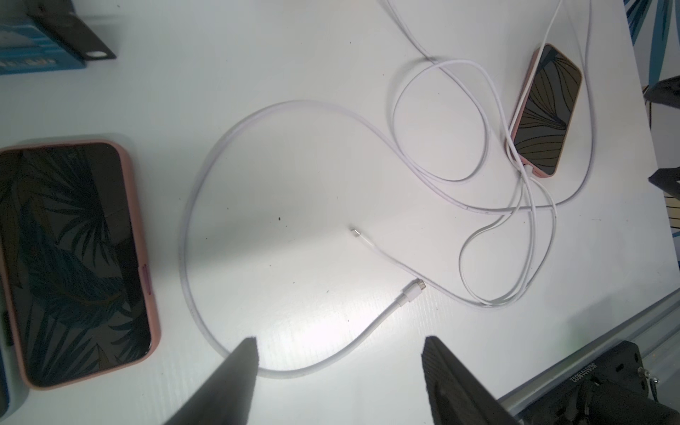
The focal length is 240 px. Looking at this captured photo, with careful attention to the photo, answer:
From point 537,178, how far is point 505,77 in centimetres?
12.2

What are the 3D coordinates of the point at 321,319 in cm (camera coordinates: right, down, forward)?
(-1.5, 9.0, 21.1)

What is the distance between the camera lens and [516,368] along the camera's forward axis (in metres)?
0.27

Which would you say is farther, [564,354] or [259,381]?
[564,354]

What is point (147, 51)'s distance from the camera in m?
0.19

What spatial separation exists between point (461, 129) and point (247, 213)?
23.9cm

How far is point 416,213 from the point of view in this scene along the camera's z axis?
0.24 m

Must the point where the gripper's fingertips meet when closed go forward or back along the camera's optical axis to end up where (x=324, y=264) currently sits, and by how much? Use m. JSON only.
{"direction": "forward", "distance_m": 0.119}

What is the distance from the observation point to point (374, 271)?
8.91 inches

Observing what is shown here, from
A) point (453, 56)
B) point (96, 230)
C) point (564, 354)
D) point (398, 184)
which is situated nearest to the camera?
point (96, 230)

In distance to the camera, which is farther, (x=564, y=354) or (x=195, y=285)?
(x=564, y=354)

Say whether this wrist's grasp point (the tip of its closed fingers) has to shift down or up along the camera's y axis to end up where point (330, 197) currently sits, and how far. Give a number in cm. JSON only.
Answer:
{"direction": "up", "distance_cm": 6.2}

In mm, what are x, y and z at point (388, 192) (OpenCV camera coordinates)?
(49, -17, 235)

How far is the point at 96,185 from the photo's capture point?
16.7 centimetres

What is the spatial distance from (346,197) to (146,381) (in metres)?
0.20

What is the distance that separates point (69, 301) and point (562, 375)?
0.48 metres

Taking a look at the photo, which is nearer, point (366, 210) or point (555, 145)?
point (366, 210)

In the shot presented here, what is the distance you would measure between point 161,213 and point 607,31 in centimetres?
60.9

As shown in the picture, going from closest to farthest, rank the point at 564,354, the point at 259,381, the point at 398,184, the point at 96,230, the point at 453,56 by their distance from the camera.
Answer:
the point at 96,230
the point at 259,381
the point at 398,184
the point at 453,56
the point at 564,354

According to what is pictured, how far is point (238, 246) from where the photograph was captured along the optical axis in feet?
0.64

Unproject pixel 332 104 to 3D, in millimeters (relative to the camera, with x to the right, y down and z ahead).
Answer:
(-6, -94, 223)

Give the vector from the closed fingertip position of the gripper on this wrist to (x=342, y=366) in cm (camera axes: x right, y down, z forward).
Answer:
(0.3, 8.0, 11.8)

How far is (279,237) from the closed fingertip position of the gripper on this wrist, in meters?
0.12

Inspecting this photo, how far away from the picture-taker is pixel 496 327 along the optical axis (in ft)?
0.86

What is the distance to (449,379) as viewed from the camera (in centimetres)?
7.3

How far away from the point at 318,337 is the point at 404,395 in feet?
0.34

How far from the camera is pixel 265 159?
0.675 ft
